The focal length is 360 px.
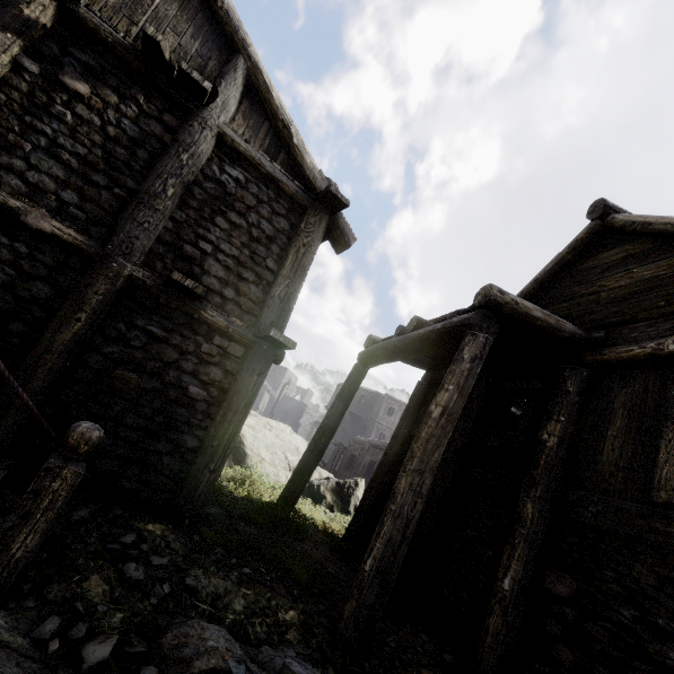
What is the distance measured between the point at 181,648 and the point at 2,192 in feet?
17.6

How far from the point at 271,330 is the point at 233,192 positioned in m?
2.46

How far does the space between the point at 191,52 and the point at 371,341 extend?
6.93 meters

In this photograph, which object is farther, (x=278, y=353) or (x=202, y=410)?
(x=278, y=353)

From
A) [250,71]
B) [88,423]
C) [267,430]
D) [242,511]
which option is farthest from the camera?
[267,430]

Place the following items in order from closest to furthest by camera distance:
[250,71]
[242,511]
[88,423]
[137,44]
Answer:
[88,423]
[137,44]
[250,71]
[242,511]

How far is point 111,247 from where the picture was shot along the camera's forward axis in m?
4.91

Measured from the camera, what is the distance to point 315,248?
6.81 meters

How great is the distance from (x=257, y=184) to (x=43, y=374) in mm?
4339

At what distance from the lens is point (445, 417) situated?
16.8ft

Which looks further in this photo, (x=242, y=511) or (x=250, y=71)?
(x=242, y=511)

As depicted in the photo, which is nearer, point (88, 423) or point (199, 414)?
point (88, 423)

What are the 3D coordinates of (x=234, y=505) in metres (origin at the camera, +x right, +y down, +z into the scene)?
(-2.19, 3.56, 7.57)

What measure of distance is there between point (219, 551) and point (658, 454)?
5.61m

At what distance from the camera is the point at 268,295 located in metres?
6.28

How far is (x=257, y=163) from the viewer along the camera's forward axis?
249 inches

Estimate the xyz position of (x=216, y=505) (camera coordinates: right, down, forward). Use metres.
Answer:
(-2.34, 3.25, 6.91)

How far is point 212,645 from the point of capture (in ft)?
9.61

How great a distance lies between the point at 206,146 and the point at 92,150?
63.0 inches

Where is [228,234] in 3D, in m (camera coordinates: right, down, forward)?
(-1.82, -1.70, 6.00)

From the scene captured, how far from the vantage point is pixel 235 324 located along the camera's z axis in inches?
231

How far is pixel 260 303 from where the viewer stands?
20.4ft

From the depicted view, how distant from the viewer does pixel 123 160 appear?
524 centimetres
